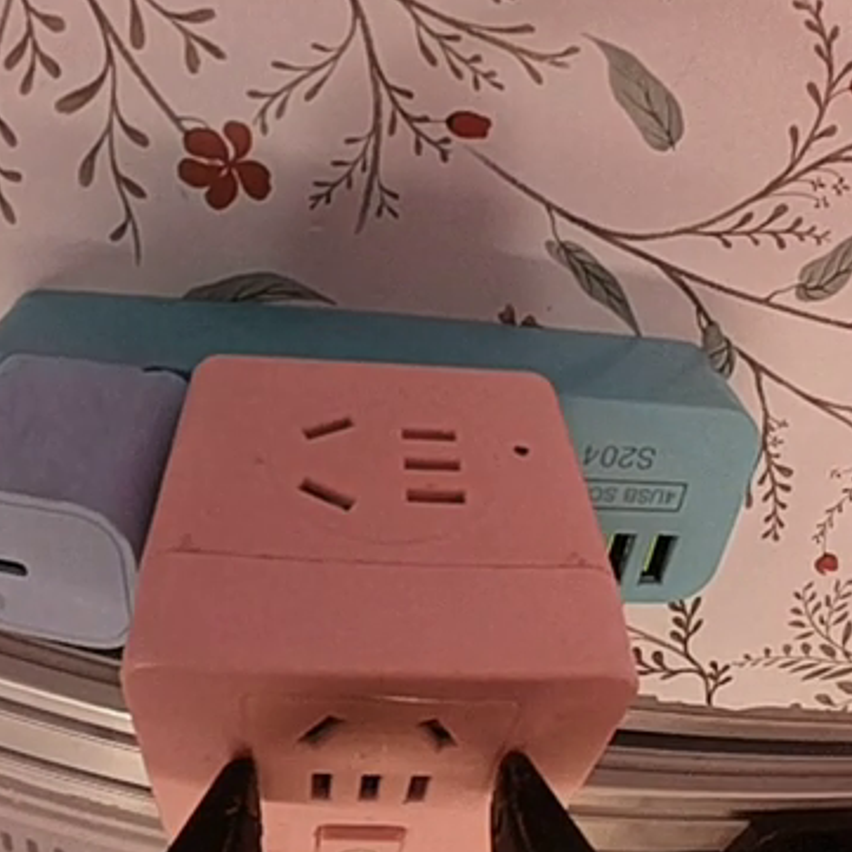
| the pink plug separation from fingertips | 1.1 inches |
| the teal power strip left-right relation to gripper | right |
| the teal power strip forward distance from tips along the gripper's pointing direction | 2.5 inches |
